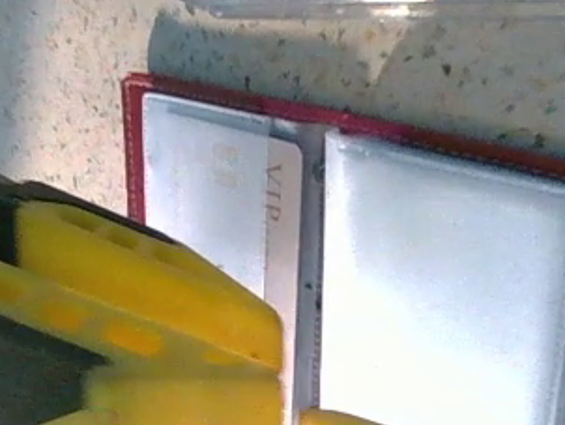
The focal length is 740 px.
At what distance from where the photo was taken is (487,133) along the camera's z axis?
0.157m

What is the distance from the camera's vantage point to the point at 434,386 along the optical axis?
172mm

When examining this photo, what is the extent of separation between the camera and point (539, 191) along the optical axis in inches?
5.67

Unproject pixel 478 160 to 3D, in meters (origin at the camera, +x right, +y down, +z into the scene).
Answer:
(0.040, -0.011, 0.156)

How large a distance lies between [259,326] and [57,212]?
0.165 ft

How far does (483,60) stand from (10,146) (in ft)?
0.713

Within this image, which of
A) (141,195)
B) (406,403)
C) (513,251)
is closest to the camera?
(513,251)

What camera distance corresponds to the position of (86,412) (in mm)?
86

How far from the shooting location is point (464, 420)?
0.169m

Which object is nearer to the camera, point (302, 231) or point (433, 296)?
point (433, 296)

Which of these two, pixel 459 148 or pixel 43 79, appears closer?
pixel 459 148

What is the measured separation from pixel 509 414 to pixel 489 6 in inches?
3.31

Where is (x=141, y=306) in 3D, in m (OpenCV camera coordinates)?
(-0.030, 0.020, 0.153)

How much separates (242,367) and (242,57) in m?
0.102

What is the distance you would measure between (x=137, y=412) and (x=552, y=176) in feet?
0.294

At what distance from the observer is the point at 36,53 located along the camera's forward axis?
269 millimetres

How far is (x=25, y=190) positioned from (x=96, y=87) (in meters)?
0.094

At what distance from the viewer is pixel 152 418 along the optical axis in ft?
0.348

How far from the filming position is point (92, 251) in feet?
0.495

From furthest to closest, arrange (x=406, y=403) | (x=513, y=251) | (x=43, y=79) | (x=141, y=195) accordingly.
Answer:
(x=43, y=79), (x=141, y=195), (x=406, y=403), (x=513, y=251)

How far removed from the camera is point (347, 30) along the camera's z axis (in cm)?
17.3

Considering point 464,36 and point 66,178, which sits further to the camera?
point 66,178

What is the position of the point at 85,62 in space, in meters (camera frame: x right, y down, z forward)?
(-0.069, -0.052, 0.248)
